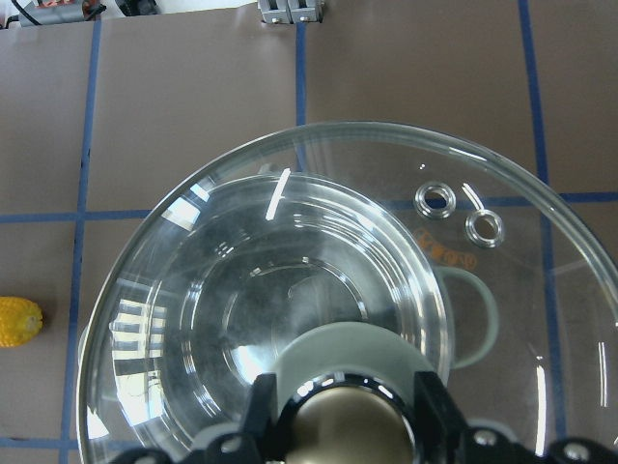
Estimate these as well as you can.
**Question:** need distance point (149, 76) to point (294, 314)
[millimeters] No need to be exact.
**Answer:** 366 millimetres.

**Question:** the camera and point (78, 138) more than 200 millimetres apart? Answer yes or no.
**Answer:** Yes.

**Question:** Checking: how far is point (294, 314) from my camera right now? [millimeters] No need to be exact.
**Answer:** 281 millimetres.

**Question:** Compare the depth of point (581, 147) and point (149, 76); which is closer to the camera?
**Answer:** Point (581, 147).

